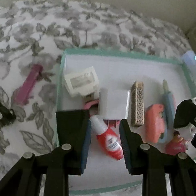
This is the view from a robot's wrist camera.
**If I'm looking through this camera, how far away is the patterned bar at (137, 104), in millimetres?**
208 millimetres.

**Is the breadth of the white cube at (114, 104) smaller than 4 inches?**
Yes

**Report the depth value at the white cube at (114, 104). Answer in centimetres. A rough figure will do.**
It's 17 centimetres away.

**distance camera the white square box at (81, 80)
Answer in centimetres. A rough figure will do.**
Close to 20 centimetres.

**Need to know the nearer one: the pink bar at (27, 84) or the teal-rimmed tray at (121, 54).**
Should be the pink bar.

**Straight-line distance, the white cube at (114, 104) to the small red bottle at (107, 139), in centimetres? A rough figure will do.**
Straight line: 5 centimetres.

